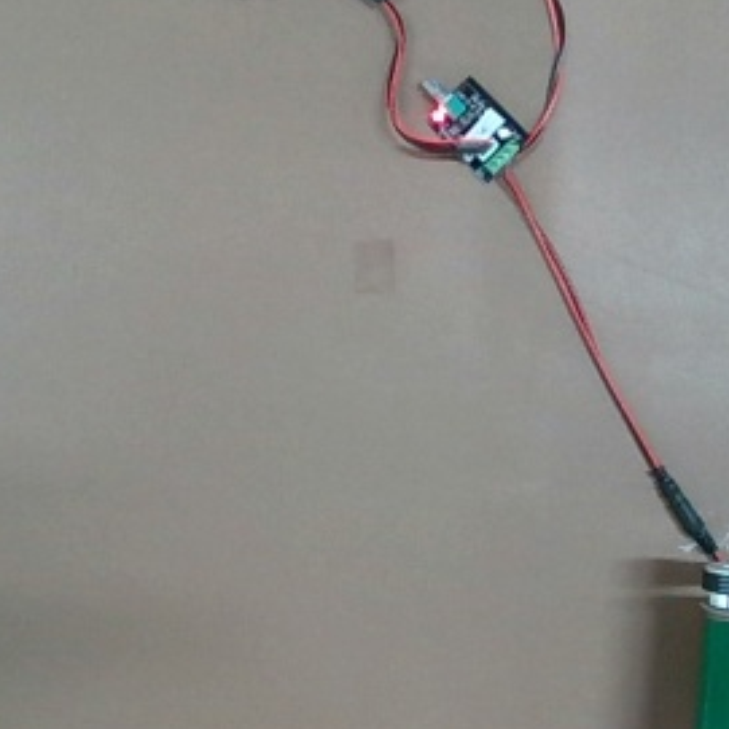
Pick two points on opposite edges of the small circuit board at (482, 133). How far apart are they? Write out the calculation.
Actual span ≈ 6.5 cm
Edges: (430, 81), (512, 163)
Span in the image = √((512 − 430)² + (163 − 81)²) = 116 px
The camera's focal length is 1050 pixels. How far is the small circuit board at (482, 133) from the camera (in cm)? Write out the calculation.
Depth = focal length × actual span / span in the image = 1050 × 6.5 / 116 = 58.8 cm
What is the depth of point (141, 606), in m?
0.60
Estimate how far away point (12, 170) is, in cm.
57.7
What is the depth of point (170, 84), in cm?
57.6
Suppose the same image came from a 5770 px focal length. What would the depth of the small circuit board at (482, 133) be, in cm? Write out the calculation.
Depth = focal length × actual span / span in the image = 5770 × 6.5 / 116 = 323.3 cm
